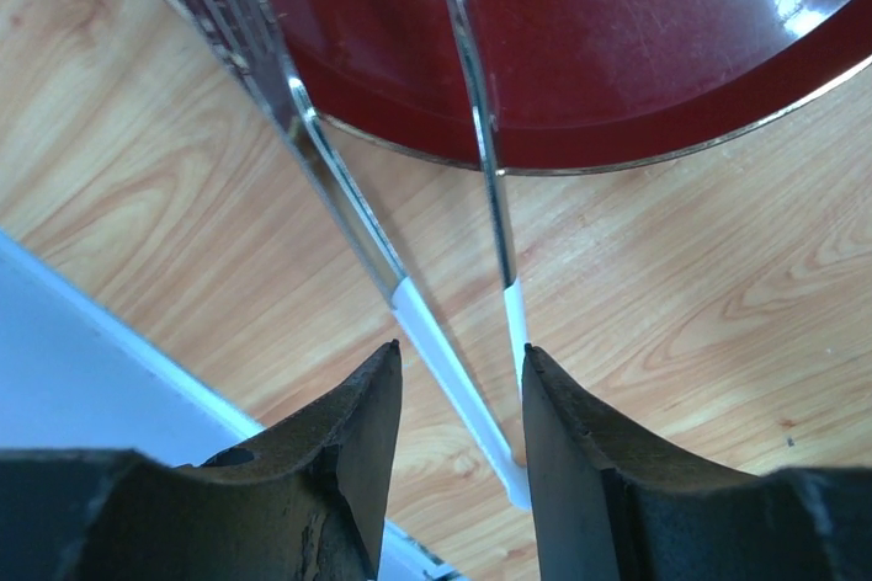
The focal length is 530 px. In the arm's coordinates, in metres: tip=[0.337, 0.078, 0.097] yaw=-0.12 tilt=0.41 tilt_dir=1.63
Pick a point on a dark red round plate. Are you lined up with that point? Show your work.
Dark red round plate: pixel (636, 73)
Where the gripper would land: (477, 236)
Error right in the image ≈ 0.054 m
Error up in the image ≈ 0.067 m
Image right, in the arm's axes = (cos(yaw), sin(yaw)) = (cos(-0.12), sin(-0.12)) = (0.993, -0.120)
Image up, in the arm's axes = (-sin(yaw), cos(yaw)) = (0.120, 0.993)
Move = error right × image right + error up × image up = 0.054 × (0.993, -0.120) + 0.067 × (0.120, 0.993) = (0.062, 0.060) m
Target = tip + move = (0.337, 0.078) + (0.062, 0.060) = (0.399, 0.138) m
Distance to move = √(0.062² + 0.060²) = 0.086 m
Lined up (within 0.02 m)? 0.086 ≥ 0.02, so no
